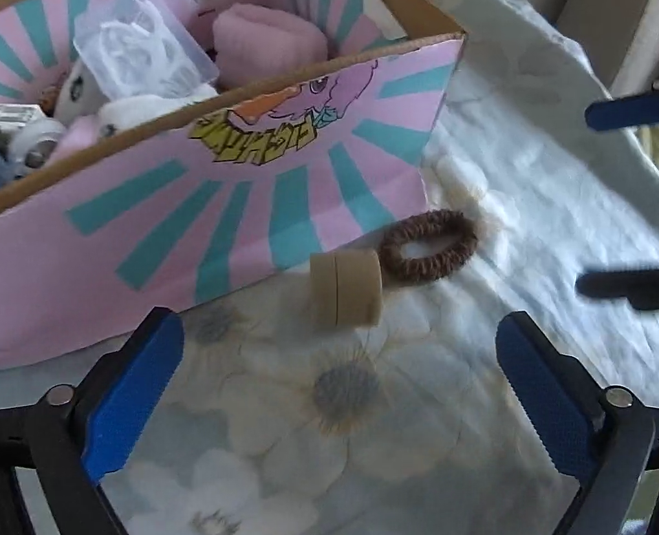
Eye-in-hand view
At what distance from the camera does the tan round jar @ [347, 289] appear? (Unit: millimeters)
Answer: Around 160 millimeters.
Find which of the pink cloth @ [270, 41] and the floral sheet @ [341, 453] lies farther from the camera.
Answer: The pink cloth is farther.
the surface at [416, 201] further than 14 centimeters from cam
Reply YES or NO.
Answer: YES
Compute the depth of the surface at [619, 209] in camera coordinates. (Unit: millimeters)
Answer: Somewhere near 223 millimeters.
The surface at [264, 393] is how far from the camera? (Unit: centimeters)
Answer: It's 16.6 centimeters away.
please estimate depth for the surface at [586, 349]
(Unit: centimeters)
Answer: Looks like 18.0 centimeters.
